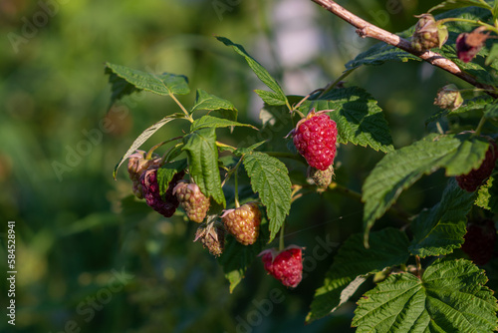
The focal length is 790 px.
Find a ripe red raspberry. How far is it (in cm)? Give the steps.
Position in the image: (316, 140)
Opposite edges: (312, 110), (322, 169)
Span in pixels = sqrt((322 - 312)^2 + (169 - 110)^2) = 60 px
Physical span: about 2.3 cm
Distance = focal length * physical span / span in pixels = 790 * 2.3 / 60 = 30.3 cm
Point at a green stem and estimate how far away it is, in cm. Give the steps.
Position in the image: (285, 156)
Opposite edges: (263, 152), (304, 160)
Span in pixels = sqrt((304 - 263)^2 + (160 - 152)^2) = 42 px
Physical span: about 1.7 cm
Distance = focal length * physical span / span in pixels = 790 * 1.7 / 42 = 32.0 cm
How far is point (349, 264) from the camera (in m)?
0.339
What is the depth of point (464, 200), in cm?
30.3
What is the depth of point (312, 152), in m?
0.299
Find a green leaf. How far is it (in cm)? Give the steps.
Position in the image: (417, 166)
Opposite edges: (362, 198), (481, 138)
Span in pixels = sqrt((481 - 362)^2 + (198 - 138)^2) = 133 px
Physical span: about 4.3 cm
Distance = focal length * physical span / span in pixels = 790 * 4.3 / 133 = 25.5 cm
